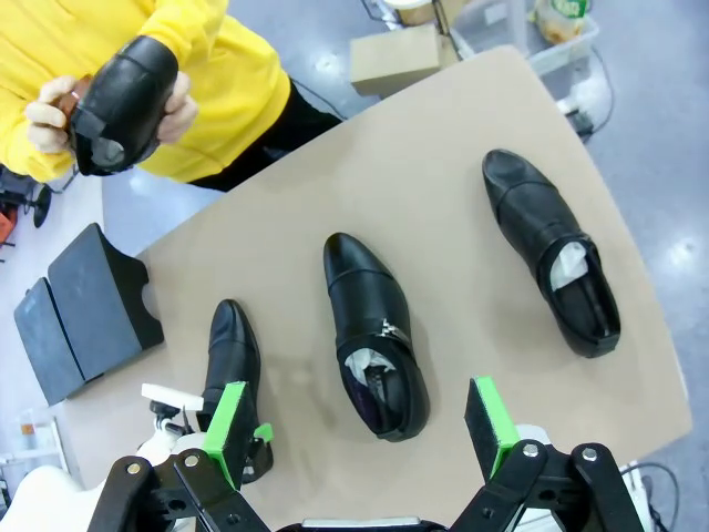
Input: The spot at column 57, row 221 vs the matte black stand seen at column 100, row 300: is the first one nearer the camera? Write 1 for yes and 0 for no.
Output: 0
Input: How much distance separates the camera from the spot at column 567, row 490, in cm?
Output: 8.4 centimeters
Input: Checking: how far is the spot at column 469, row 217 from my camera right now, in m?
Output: 0.497 meters
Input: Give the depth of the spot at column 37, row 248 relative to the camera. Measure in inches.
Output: 100.9 inches
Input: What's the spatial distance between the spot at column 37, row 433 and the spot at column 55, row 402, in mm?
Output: 2390 millimeters
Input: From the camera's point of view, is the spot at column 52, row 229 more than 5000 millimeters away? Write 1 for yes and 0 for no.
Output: 0
